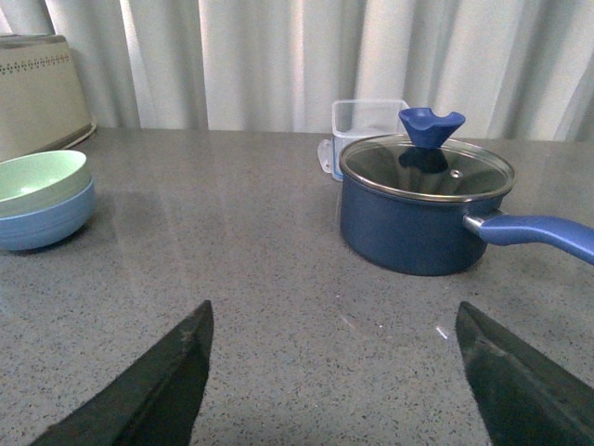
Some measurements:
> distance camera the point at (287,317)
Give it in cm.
31.6 centimeters.
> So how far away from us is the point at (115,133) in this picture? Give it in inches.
Approximately 30.6 inches.
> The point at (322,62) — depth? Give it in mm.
It's roughly 703 millimeters from the lens.
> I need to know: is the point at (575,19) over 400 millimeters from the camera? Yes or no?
Yes
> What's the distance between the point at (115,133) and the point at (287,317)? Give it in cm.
That's roughly 65.6 centimeters.
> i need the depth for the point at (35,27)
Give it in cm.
Approximately 70.9 centimeters.
